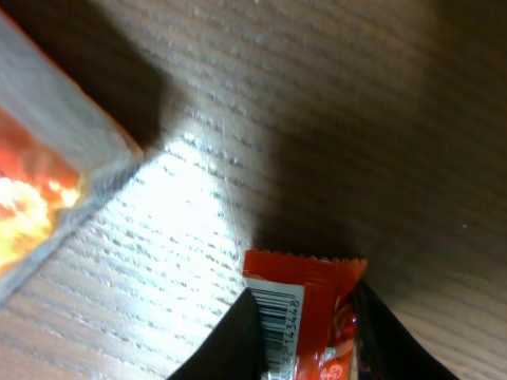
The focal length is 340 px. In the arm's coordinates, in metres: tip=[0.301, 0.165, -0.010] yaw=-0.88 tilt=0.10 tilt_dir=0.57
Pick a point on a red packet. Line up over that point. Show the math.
Red packet: at (300, 286)
Where the gripper would land: (298, 314)
Gap right in the picture ~ 0.000 m
Gap up in the picture ~ 0.014 m
Picture right, in the arm's axes = (cos(yaw), sin(yaw)) = (cos(-0.88), sin(-0.88)) = (0.637, -0.771)
Picture up, in the arm's axes = (-sin(yaw), cos(yaw)) = (0.771, 0.637)
Move = gap right * picture right + gap up * picture up = 0.000 * (0.637, -0.771) + 0.014 * (0.771, 0.637) = (0.011, 0.009) m
New position = tip + move = (0.301, 0.165) + (0.011, 0.009) = (0.312, 0.174) m
Distance to move = sqrt(0.011**2 + 0.009**2) = 0.014 m
Lined up before moving (within 0.02 m)? 0.014 < 0.02, so yes
